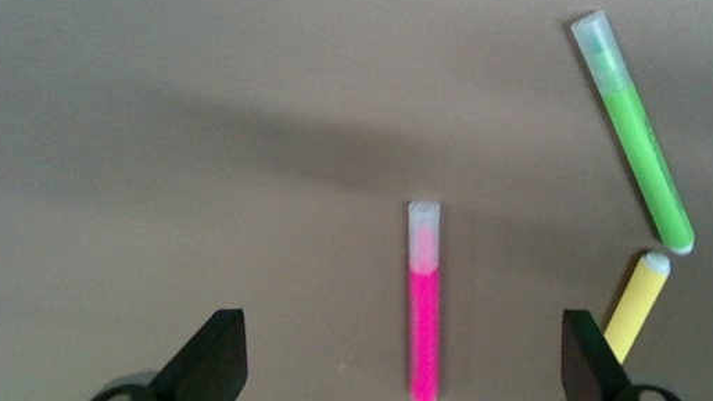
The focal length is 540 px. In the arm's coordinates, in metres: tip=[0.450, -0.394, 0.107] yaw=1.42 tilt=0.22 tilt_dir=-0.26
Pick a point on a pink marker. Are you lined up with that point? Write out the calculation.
Pink marker: pixel (423, 211)
Where the gripper would land: (422, 192)
Gap right in the image: about 0.000 m
Gap up in the image: about -0.009 m
Image right, in the arm's axes = (cos(yaw), sin(yaw)) = (cos(1.42), sin(1.42)) = (0.150, 0.989)
Image up, in the arm's axes = (-sin(yaw), cos(yaw)) = (-0.989, 0.150)
Move = gap right * image right + gap up * image up = 0.000 * (0.150, 0.989) + (-0.009) * (-0.989, 0.150) = (0.009, -0.001) m
New position = tip + move = (0.450, -0.394) + (0.009, -0.001) = (0.459, -0.395) m
Distance to move = sqrt(0.009^2 + (-0.001)^2) = 0.009 m
Lined up (within 0.02 m)? 0.009 < 0.02, so yes
